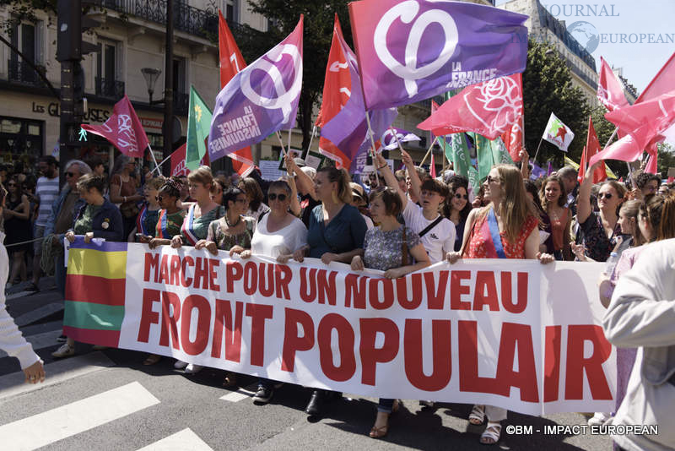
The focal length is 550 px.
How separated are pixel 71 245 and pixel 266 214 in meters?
2.29

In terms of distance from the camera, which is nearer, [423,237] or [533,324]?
[533,324]

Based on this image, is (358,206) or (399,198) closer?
(399,198)

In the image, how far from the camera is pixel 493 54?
452 centimetres

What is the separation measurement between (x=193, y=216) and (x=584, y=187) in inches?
143

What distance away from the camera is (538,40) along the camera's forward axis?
245 feet

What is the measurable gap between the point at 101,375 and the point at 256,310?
5.11 ft

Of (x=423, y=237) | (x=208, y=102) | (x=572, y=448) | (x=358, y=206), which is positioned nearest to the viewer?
(x=572, y=448)

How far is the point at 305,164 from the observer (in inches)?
283

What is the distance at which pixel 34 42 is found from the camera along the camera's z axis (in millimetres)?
18438

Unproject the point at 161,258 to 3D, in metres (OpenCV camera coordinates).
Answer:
(-1.68, 0.31, 5.24)

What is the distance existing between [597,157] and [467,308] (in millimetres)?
1998

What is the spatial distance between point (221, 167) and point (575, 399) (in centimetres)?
2331

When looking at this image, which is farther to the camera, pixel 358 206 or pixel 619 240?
pixel 358 206

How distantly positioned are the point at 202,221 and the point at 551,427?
3439 millimetres

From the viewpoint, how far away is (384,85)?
461cm

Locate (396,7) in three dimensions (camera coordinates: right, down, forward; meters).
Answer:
(0.49, -1.83, 4.60)

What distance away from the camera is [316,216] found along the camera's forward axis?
4551 mm

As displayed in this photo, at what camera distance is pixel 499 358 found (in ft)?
12.3

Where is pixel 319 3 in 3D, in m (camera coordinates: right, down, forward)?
(-0.60, -7.34, 18.20)

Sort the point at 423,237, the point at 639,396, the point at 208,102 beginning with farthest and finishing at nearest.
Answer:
the point at 208,102, the point at 423,237, the point at 639,396

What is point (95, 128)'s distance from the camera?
7.94 metres

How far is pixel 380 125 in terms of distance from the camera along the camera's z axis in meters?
5.93
